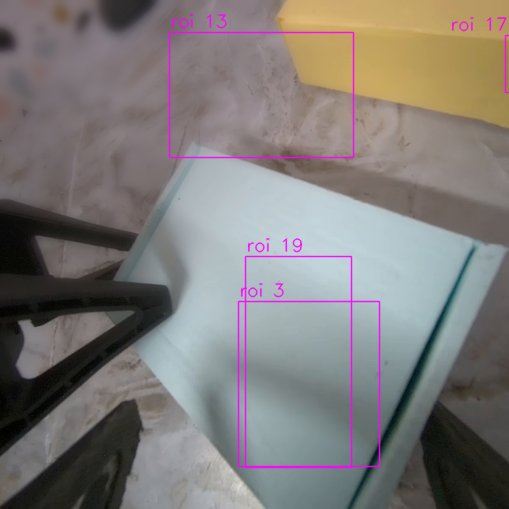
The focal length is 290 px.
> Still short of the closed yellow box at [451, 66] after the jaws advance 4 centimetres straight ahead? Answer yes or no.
Yes
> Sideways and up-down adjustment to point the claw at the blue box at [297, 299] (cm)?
Right by 0.9 centimetres, up by 2.2 centimetres
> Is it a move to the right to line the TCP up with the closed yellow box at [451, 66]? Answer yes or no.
Yes
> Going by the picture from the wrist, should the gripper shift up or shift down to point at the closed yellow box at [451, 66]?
Up
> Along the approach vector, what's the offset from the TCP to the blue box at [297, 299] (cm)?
2.9 centimetres
